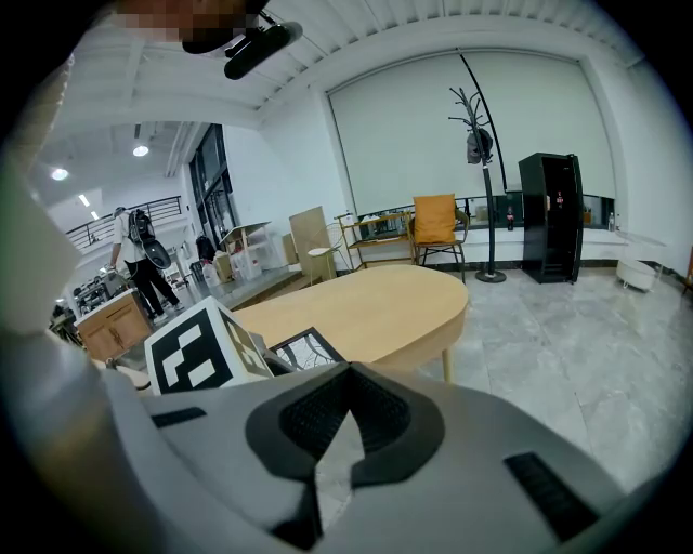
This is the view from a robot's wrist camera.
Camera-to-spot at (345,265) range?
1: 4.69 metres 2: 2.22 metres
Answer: 2
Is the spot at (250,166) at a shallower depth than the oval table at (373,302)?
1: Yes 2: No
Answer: 2
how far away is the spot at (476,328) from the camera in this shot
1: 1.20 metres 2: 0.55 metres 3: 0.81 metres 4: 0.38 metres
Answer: 3
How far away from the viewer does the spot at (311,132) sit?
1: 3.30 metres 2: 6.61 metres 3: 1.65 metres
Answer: 3
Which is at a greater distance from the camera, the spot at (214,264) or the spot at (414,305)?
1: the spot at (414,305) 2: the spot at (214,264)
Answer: 2
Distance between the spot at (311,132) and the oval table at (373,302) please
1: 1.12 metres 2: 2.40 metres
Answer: 2
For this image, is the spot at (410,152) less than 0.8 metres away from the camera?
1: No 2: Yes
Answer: 1
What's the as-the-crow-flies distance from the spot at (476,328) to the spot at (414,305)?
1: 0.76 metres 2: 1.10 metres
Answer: 1
